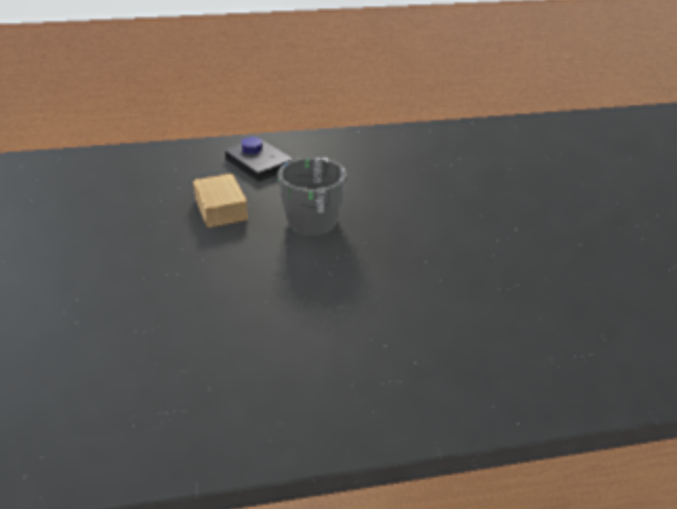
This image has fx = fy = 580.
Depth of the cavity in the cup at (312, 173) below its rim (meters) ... 0.067
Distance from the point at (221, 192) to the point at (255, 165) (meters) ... 0.105
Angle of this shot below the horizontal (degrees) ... 37
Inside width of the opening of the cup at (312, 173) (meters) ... 0.077
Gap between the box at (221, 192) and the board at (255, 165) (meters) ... 0.044
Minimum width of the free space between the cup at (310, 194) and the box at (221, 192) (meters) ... 0.046
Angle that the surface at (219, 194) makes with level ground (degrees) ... 1
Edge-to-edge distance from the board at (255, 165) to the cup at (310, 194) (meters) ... 0.092
